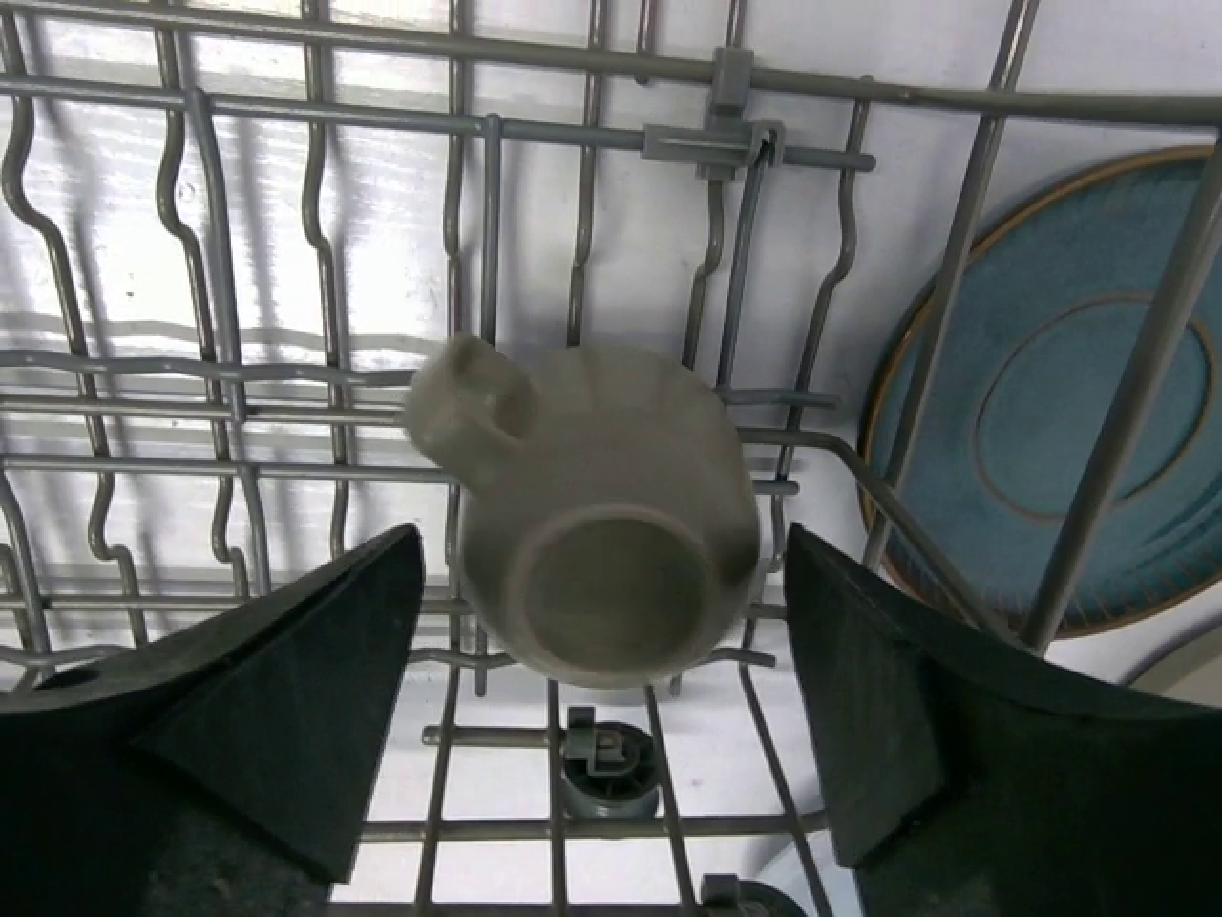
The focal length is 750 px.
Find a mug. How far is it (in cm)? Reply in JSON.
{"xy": [608, 530], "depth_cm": 13.3}
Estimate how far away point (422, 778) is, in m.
0.253
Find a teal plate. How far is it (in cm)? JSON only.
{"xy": [1062, 277], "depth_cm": 18.7}
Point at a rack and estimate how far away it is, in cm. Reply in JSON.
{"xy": [736, 148], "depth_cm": 16.7}
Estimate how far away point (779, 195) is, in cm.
17.6
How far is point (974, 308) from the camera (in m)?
0.186
